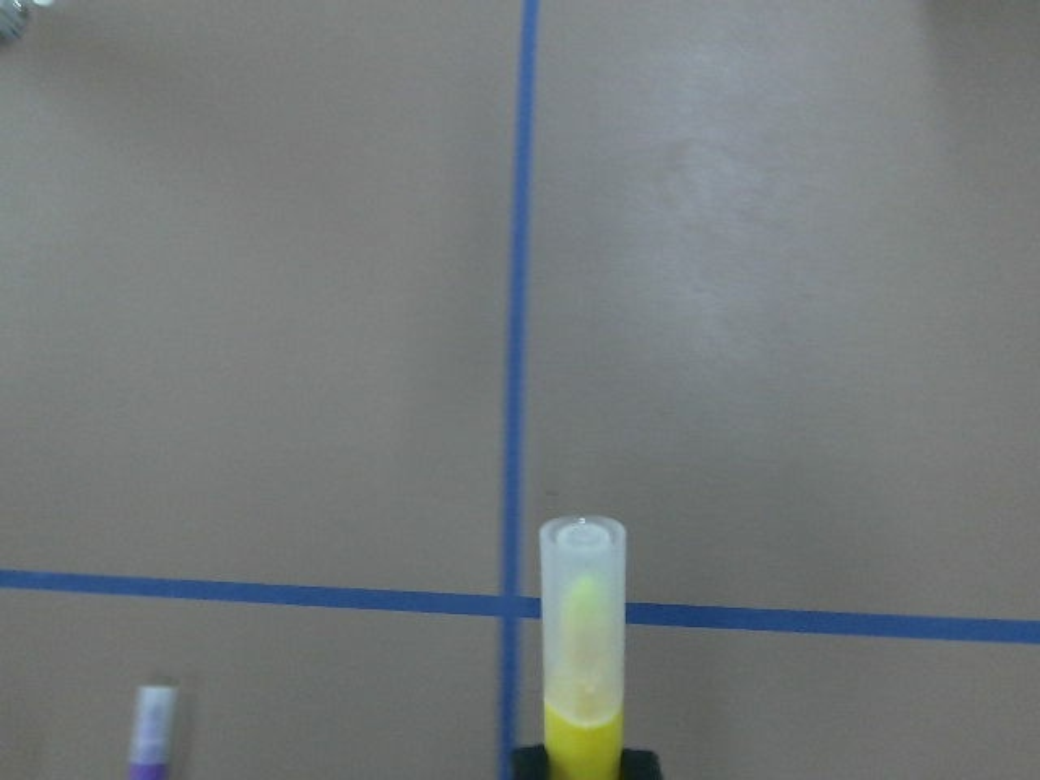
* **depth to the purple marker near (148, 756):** 39.2 cm
